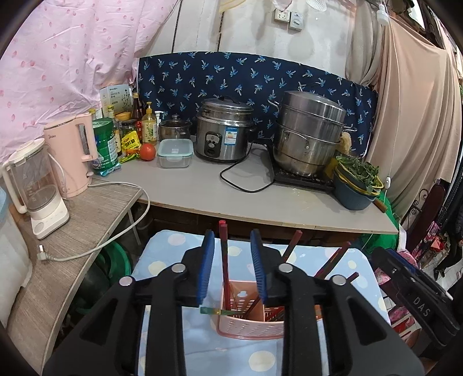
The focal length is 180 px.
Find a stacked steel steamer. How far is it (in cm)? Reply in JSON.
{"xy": [310, 133], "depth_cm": 57.8}
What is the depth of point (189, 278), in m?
0.073
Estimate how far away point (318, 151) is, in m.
0.604
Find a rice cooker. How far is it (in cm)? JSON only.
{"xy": [223, 136], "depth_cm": 69.3}
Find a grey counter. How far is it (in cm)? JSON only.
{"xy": [202, 188], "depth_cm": 60.6}
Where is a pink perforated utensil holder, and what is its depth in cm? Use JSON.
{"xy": [249, 321], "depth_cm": 17.7}
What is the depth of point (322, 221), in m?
0.538
